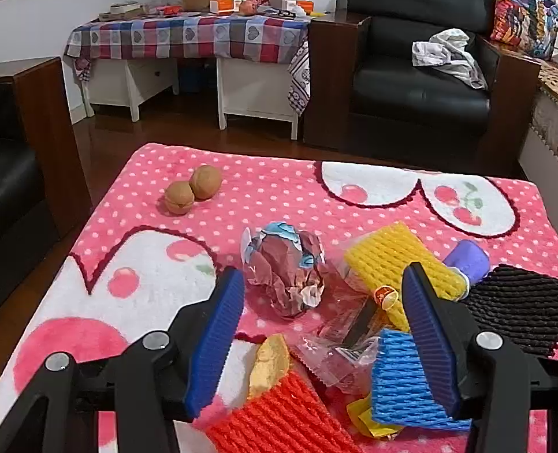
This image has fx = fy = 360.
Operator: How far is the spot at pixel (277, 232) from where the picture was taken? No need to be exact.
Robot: It's 28 cm away.
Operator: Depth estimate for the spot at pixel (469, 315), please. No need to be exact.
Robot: 9 cm, roughly.
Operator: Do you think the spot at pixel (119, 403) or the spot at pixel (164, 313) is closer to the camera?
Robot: Closer: the spot at pixel (119, 403)
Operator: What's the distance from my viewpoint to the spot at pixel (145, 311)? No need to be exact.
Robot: 27 cm or so.
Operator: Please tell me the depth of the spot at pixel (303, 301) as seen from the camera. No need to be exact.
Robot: The depth is 25 cm.
